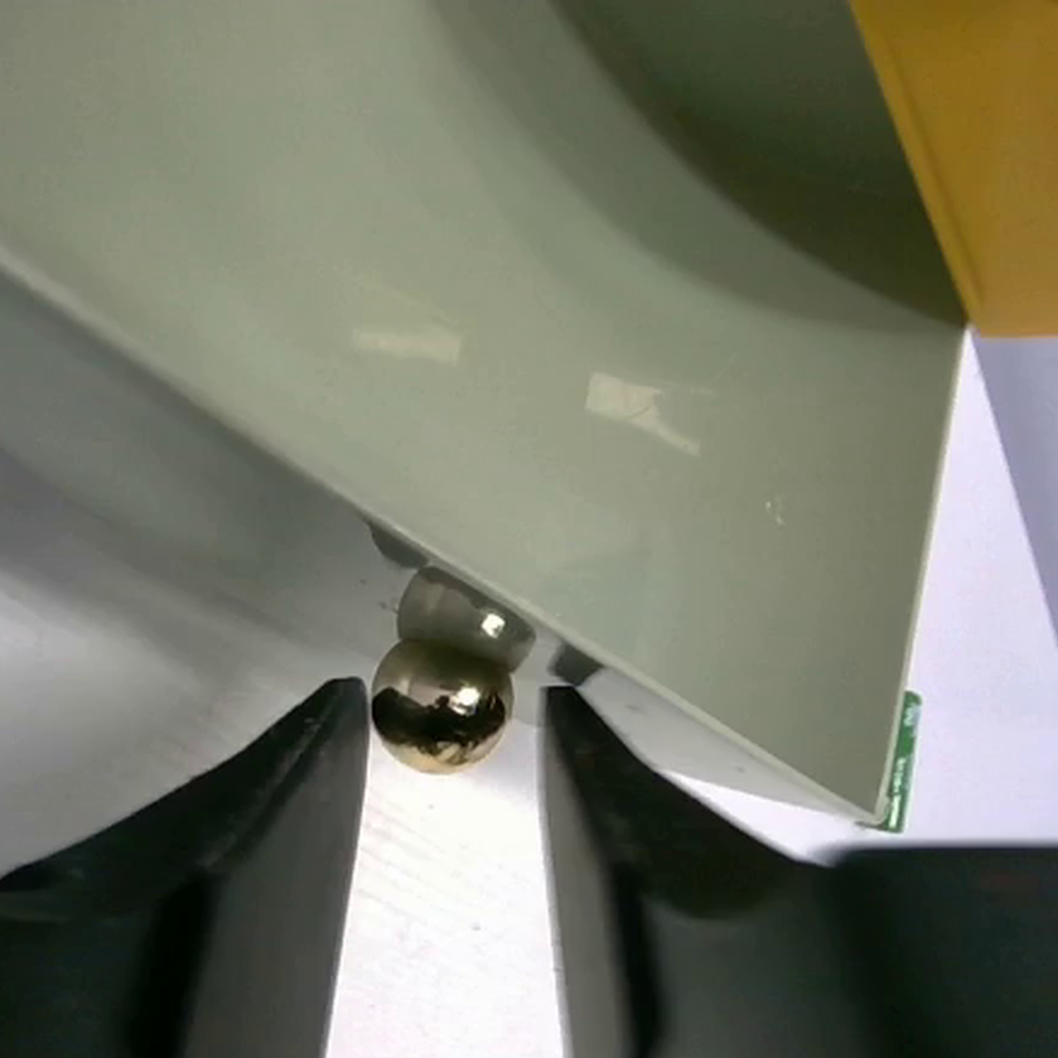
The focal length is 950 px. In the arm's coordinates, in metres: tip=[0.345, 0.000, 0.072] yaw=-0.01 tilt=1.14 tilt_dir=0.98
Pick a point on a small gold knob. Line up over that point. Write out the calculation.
Small gold knob: pixel (440, 706)
Where the gripper would land: (453, 702)
Offset right in the image ≈ -0.007 m
Offset up in the image ≈ 0.001 m
Image right, in the arm's axes = (cos(yaw), sin(yaw)) = (cos(-0.01), sin(-0.01)) = (1.000, -0.010)
Image up, in the arm's axes = (-sin(yaw), cos(yaw)) = (0.010, 1.000)
Move = offset right · image right + offset up · image up = -0.007 · (1.000, -0.010) + 0.001 · (0.010, 1.000) = (-0.007, 0.001) m
Target = tip + move = (0.345, 0.000) + (-0.007, 0.001) = (0.338, 0.001) m
Distance to move = √((-0.007)² + 0.001²) = 0.007 m
Lined up already (within 0.02 m)? 0.007 < 0.02, so yes
